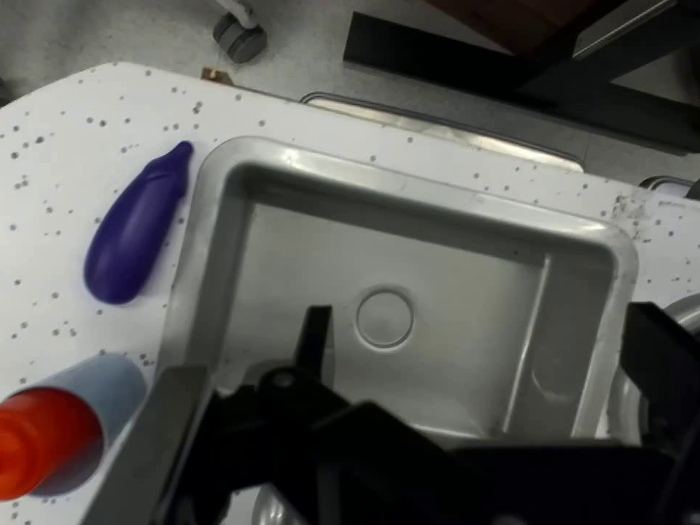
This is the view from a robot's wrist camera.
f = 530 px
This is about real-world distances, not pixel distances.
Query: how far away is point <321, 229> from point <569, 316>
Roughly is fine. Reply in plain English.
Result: That's roughly 17 cm.
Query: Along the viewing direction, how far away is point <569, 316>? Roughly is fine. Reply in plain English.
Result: 33 cm.
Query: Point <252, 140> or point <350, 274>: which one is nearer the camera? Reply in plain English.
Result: That would be point <252, 140>.
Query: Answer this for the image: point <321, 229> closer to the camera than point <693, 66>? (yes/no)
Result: Yes
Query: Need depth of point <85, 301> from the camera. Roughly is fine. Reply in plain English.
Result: Point <85, 301> sits about 29 cm away.
